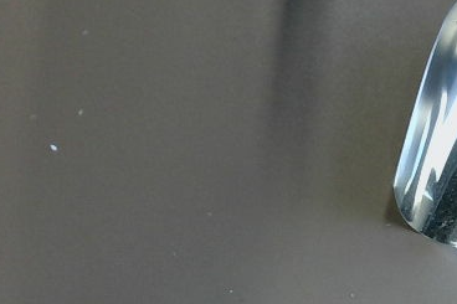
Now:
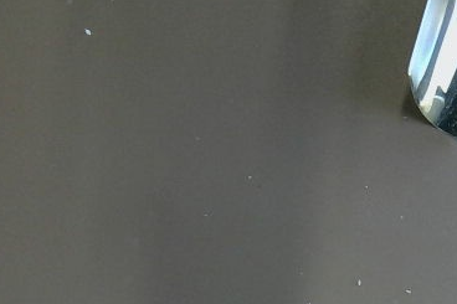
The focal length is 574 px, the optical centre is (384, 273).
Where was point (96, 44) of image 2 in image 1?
[62, 160]
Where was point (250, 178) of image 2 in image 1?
[230, 291]
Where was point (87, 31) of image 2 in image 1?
[53, 147]
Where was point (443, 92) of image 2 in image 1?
[429, 197]
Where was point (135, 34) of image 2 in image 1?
[105, 147]
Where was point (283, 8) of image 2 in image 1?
[261, 118]
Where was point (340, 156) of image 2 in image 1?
[324, 265]
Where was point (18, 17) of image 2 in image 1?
out of view
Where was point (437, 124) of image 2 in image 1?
[421, 230]
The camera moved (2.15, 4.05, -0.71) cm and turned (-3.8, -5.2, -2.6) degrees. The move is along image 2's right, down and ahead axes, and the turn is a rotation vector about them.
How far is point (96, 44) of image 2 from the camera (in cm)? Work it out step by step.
Same point in image 1: (62, 160)
Lens distortion: small
Corrected for the turn = (62, 160) rotated by (3.8, 5.2, 2.6) degrees = (129, 113)
Disparity in y = 113 - 44 = 69 px
Pixels from centre = 113 - 273 = -160 px
Depth = (focal length × move down - pixels from centre × move ahead) / disparity = (574 × 4.05 - (-160) × (-0.71)) / 69 = (2324.7 - 113.6) / 69 = 2211.1 / 69 = 32.0 cm
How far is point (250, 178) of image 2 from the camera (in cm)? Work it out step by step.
Same point in image 1: (230, 291)
Lens distortion: small
Corrected for the turn = (230, 291) rotated by (3.8, 5.2, 2.6) degrees = (285, 247)
Disparity in y = 247 - 178 = 69 px
Pixels from centre = 247 - 273 = -26 px
Depth = (focal length × move down - pixels from centre × move ahead) / disparity = (574 × 4.05 - (-26) × (-0.71)) / 69 = (2324.7 - 18.46) / 69 = 2306.24 / 69 = 33.4 cm
